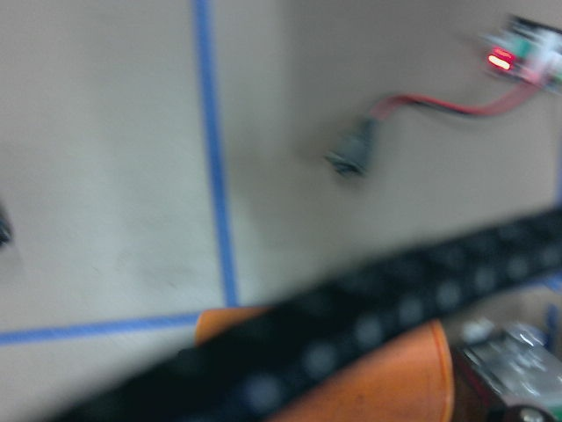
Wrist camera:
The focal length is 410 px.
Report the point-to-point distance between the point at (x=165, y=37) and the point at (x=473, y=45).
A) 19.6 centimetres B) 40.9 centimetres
A) 19.6 centimetres
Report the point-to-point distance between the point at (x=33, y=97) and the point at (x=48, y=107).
1.0 centimetres
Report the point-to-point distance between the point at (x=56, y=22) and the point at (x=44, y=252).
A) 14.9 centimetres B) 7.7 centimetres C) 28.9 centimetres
A) 14.9 centimetres
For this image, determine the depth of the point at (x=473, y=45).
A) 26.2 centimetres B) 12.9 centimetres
A) 26.2 centimetres
